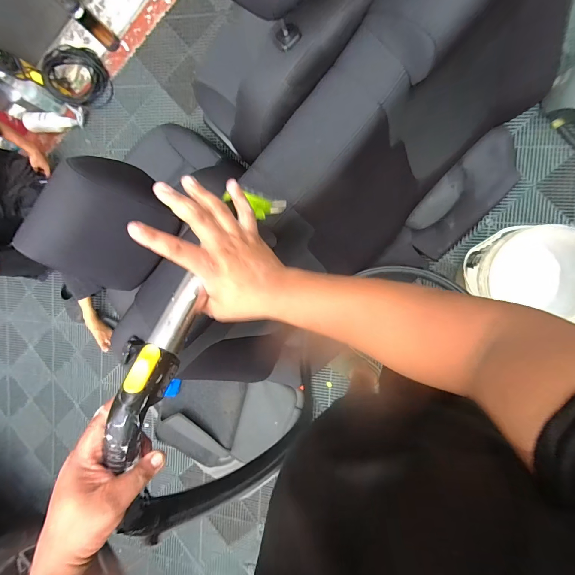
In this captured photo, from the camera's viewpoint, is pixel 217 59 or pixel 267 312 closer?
pixel 267 312

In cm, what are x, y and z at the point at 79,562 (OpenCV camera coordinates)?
(-20.0, 26.4, 30.7)

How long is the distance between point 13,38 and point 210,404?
73.51 inches

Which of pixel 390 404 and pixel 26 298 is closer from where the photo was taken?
pixel 390 404

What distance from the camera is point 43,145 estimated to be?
159.1cm

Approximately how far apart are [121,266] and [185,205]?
1.089ft

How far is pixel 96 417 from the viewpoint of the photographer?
13.26 inches

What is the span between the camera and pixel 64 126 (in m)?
1.535

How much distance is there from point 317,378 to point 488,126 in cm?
109.3

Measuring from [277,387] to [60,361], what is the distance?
1071 millimetres

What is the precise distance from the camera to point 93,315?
146.8 cm

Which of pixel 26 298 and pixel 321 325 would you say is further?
pixel 26 298

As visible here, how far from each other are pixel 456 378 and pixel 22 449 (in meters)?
2.235

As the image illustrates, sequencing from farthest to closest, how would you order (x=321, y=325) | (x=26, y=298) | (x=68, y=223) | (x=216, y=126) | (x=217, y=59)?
1. (x=26, y=298)
2. (x=217, y=59)
3. (x=216, y=126)
4. (x=68, y=223)
5. (x=321, y=325)

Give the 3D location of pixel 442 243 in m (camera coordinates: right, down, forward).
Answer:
(0.572, -0.163, 1.183)

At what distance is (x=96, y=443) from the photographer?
1.086 feet

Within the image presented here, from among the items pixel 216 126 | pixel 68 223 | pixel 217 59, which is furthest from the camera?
pixel 217 59

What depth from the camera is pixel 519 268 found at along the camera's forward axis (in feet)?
3.150

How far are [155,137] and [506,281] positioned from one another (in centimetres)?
127.5

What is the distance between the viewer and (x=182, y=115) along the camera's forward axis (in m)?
1.446

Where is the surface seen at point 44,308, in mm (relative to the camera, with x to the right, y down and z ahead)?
(-1199, 105, 1578)

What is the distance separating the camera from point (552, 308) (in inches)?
41.65

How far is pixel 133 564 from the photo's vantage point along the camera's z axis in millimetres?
1540
